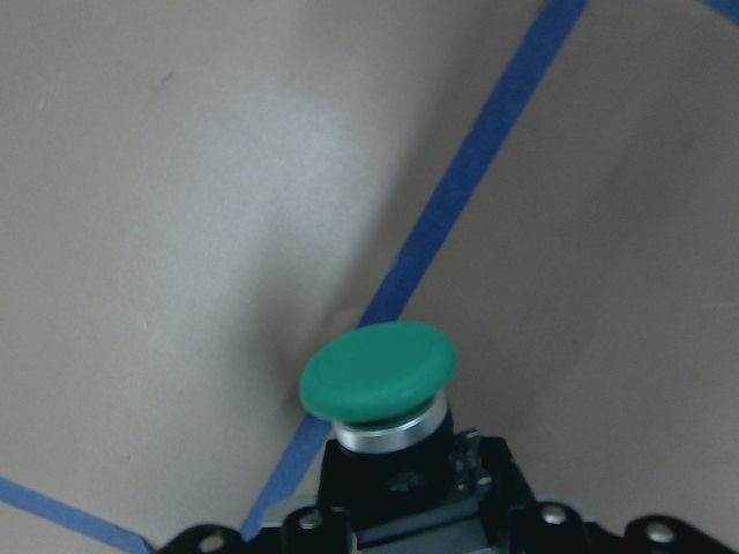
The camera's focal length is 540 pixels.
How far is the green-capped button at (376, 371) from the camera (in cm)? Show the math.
True span ≈ 4.0 cm
Opposite edges: (301, 387), (456, 356)
Span in pixels = sqrt((456 - 301)^2 + (387 - 356)^2) = 158 px
Distance from the camera = focal length * true span / span in pixels = 540 * 4.0 / 158 = 13.7 cm
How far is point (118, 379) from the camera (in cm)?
17.2
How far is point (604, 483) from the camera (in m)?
0.18
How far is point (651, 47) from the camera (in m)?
0.14
